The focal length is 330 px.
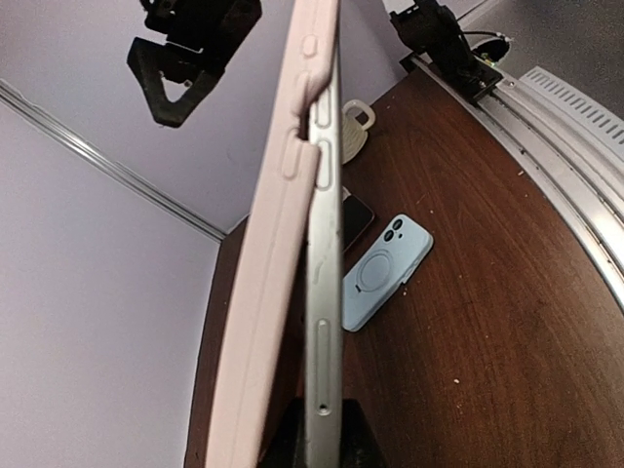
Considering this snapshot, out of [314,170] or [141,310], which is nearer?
[314,170]

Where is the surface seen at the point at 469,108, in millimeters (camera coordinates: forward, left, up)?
(425, -221, 201)

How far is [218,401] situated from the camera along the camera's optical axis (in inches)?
2.37

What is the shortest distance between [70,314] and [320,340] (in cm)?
70.5

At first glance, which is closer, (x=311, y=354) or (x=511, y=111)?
(x=311, y=354)

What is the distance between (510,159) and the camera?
0.33m

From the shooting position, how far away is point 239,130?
0.76 m

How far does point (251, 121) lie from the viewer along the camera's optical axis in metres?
0.74

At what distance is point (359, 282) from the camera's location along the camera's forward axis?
40.5 cm

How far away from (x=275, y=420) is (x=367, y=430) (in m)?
0.02

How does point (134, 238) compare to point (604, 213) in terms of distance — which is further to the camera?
point (134, 238)

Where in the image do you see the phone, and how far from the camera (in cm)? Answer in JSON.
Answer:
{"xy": [324, 331], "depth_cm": 6.5}

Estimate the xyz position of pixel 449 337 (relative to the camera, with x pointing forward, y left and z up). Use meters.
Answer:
(0.288, -0.123, -0.089)

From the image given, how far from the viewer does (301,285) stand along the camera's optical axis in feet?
0.22

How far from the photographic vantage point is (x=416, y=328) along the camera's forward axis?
1.058 ft

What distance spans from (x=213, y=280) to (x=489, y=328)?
0.72 meters

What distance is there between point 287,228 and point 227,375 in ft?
0.10

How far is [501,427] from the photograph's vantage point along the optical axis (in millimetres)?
207
